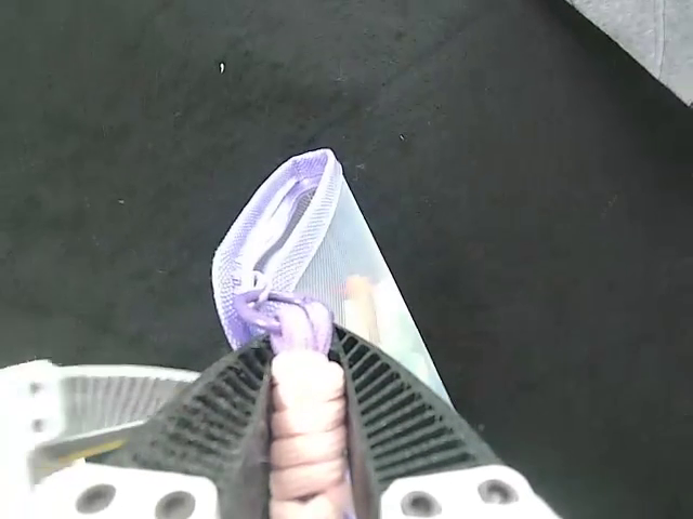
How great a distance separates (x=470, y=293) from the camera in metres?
0.338

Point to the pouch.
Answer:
[310, 234]

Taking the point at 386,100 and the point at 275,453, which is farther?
the point at 386,100

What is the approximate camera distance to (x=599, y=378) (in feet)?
1.072

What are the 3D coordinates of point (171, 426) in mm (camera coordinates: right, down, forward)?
(-30, 31, 88)

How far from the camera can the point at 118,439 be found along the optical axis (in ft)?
0.480

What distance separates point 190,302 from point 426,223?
172 mm

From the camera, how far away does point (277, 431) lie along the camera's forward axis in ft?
0.338

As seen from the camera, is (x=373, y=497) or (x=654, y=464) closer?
(x=373, y=497)

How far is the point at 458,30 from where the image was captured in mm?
390

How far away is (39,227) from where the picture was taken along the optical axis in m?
0.340

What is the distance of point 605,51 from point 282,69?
256mm

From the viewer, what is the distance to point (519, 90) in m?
0.378

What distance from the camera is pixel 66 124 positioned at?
360 mm

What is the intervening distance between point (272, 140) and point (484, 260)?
0.176 m

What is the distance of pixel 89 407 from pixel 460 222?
0.886ft

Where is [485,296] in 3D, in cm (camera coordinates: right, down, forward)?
(10.0, 2.9, 33.8)

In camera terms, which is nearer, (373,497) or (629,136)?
(373,497)
